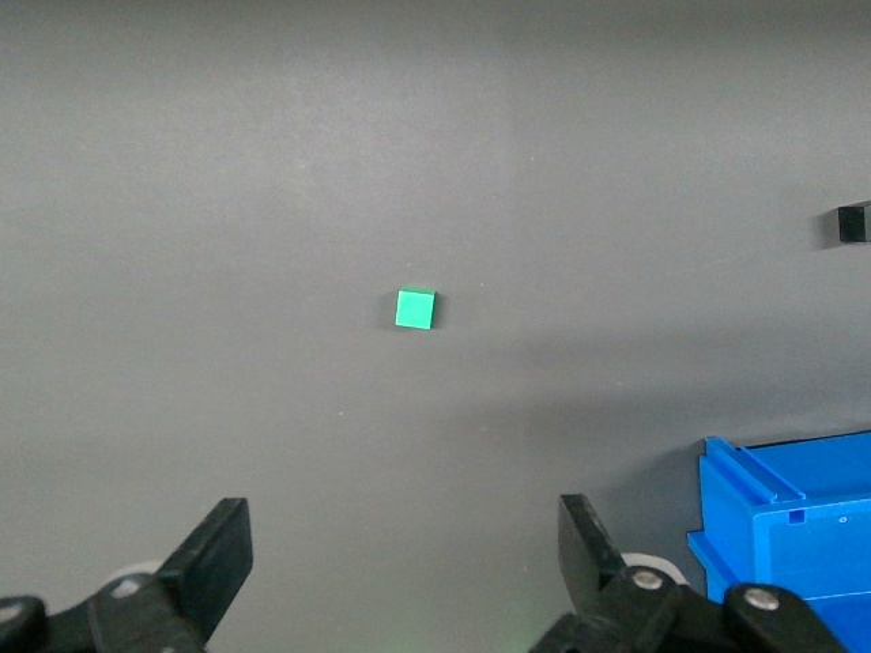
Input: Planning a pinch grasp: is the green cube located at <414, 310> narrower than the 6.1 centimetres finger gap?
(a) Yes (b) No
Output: (a) Yes
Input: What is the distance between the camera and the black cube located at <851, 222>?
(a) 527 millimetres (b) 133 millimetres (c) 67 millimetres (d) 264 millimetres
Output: (a) 527 millimetres
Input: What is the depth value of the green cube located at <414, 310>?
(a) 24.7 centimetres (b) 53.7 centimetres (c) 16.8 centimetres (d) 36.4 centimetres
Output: (b) 53.7 centimetres
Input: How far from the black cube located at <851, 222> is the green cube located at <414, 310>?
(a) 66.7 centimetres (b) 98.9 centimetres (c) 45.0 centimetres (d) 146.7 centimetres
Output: (c) 45.0 centimetres
